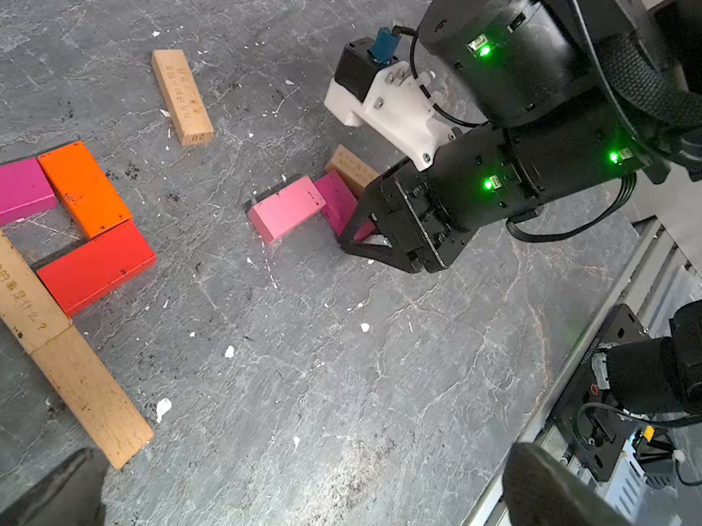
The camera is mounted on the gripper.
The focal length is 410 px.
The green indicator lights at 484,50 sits 6.9in from the gripper's fingertips.
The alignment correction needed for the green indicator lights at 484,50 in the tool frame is 3.1in right and 3.0in up.
